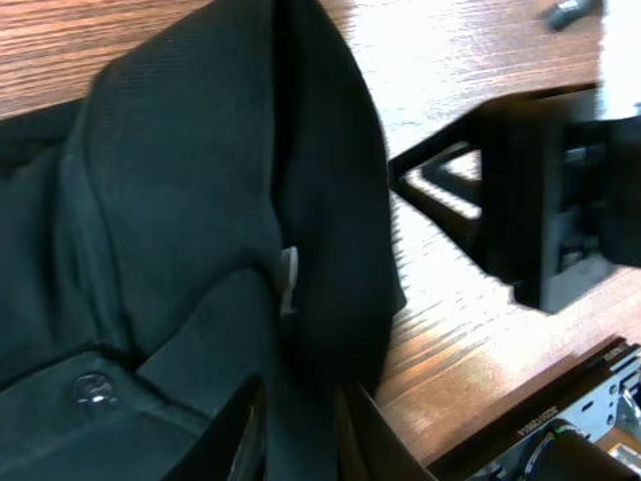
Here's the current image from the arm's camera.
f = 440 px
In the pointing direction, the distance still to close between the jaws and the garment located at (88,221) is 3 inches.
The lateral offset of the garment located at (88,221) from the gripper fingertips is 3 inches left.
